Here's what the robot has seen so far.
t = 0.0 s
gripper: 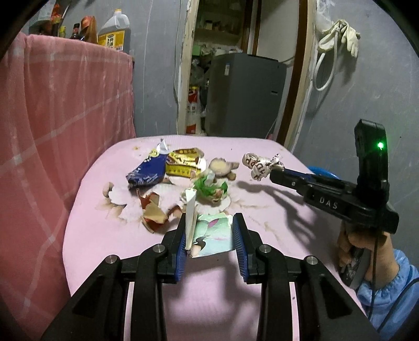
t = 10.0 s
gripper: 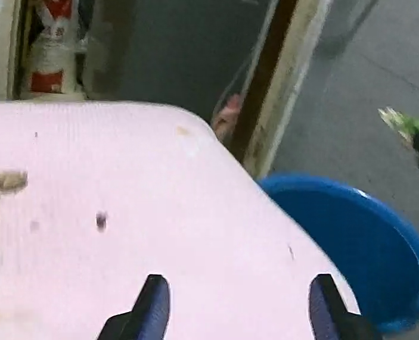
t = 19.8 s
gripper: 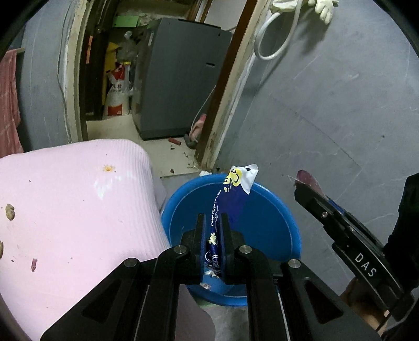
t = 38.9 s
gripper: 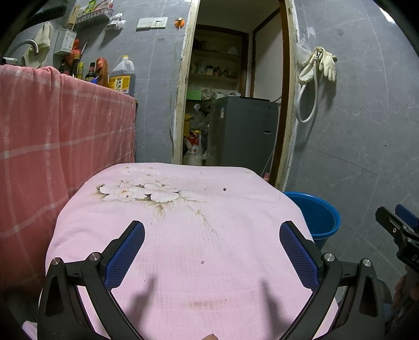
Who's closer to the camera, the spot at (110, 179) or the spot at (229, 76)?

spot at (110, 179)

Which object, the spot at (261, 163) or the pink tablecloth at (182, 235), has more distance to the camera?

spot at (261, 163)

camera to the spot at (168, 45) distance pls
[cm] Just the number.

63.5

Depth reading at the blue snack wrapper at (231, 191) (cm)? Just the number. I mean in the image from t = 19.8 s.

15.2

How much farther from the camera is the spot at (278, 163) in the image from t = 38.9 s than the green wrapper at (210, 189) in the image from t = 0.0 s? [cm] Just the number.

87.5

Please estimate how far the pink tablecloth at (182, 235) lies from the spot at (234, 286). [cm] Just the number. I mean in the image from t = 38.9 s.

8.9

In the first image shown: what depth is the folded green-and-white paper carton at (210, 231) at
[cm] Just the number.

11.3

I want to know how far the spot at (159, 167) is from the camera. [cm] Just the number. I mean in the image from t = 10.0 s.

27.8

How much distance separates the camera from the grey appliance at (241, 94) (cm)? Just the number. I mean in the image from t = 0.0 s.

105.8

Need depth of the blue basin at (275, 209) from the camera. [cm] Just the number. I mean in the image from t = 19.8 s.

33.5

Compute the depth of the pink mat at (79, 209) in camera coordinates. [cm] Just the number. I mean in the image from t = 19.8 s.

11.9

